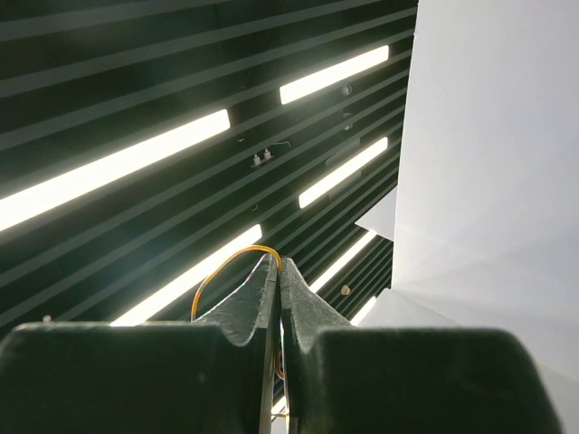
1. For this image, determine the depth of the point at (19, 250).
It's about 1386mm away.
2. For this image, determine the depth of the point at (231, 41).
It's about 1791mm away.
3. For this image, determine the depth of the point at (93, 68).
It's about 1308mm away.
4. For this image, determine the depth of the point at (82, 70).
It's about 1286mm away.
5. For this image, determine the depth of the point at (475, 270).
It's about 797mm away.
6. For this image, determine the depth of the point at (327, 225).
It's about 2994mm away.
